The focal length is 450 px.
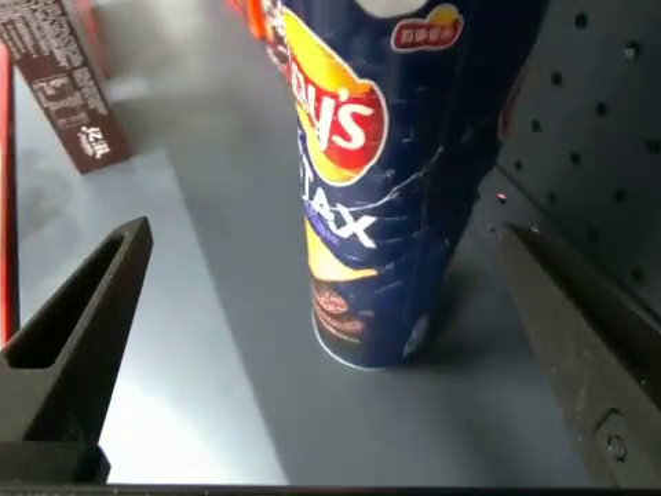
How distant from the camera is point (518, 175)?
0.24 metres

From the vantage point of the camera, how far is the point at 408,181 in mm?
130

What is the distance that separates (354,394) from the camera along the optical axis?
9.44 inches

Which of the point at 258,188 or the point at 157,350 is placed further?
the point at 258,188

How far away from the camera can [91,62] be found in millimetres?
284

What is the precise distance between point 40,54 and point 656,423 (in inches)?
13.02

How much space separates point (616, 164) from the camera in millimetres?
188

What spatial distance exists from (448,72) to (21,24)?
26.8 centimetres

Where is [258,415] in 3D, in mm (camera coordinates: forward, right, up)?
(233, -38, -88)

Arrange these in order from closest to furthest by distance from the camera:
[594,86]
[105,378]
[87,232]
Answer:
[105,378], [594,86], [87,232]

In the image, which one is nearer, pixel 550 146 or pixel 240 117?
pixel 550 146

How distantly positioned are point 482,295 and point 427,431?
3.46 inches

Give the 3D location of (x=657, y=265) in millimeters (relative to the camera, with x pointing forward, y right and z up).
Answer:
(191, 132, -7)

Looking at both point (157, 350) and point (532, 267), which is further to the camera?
point (157, 350)

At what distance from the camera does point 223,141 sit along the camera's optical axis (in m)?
0.36

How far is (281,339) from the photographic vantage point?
258mm

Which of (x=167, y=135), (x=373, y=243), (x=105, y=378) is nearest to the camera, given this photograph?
(x=105, y=378)

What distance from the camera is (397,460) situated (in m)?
0.22

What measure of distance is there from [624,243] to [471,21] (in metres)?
0.15

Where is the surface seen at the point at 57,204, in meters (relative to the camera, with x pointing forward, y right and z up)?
(0.321, -0.206, 0.033)

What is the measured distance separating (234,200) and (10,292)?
0.527ft

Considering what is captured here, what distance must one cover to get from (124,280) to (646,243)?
0.20 metres

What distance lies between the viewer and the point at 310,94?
0.12m
